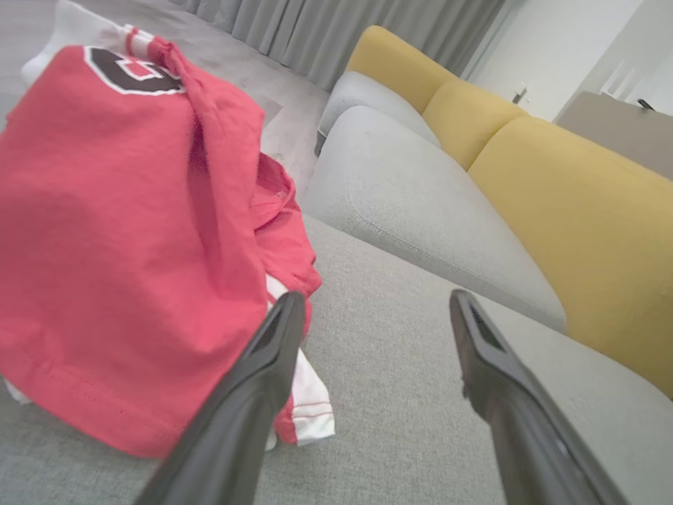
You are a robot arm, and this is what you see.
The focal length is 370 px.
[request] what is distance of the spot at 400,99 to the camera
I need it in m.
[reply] 2.35 m from the camera.
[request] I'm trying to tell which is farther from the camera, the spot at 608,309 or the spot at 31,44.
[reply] I'd go with the spot at 31,44.
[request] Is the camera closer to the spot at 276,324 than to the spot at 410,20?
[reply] Yes
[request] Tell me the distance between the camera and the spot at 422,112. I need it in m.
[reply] Maybe 2.64 m.
